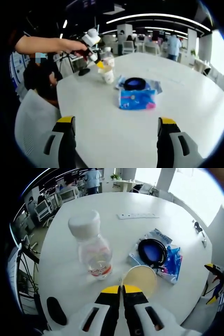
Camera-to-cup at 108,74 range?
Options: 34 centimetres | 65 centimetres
34 centimetres
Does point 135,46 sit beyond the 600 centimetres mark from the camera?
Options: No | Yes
No
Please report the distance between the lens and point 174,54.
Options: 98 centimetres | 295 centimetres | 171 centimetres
171 centimetres
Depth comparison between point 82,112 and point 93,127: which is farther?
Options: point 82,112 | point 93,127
point 82,112
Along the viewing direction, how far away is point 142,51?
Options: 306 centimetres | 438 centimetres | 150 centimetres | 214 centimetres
306 centimetres
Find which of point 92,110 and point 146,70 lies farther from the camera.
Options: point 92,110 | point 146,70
point 146,70
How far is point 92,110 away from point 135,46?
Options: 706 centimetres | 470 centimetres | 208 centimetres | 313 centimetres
313 centimetres
